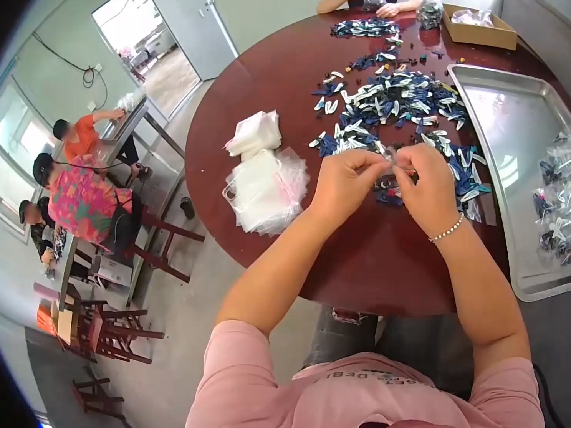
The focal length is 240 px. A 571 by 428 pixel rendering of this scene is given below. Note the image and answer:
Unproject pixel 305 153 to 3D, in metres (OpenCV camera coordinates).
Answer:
(0.041, -0.128, 0.490)

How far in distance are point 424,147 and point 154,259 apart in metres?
1.92

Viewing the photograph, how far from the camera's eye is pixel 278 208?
44.3cm

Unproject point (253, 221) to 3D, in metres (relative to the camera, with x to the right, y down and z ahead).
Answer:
(-0.062, 0.015, 0.455)

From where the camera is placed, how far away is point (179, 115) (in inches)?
115.68

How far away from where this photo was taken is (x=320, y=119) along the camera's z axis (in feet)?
1.72

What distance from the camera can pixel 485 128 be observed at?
36.5 centimetres

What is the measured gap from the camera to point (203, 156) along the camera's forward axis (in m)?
0.58

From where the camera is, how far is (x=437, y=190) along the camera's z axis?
0.776ft

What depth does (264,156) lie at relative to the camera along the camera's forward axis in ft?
1.63

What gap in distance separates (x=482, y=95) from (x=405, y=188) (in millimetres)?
447

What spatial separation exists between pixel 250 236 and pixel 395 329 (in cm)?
47.0

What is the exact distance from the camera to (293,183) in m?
0.46

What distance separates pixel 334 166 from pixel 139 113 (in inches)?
67.15

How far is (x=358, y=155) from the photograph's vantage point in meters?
0.28

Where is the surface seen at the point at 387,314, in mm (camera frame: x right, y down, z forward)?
(279, 293, 584)

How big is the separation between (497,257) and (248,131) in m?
0.57

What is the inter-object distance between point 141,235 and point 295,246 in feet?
5.93
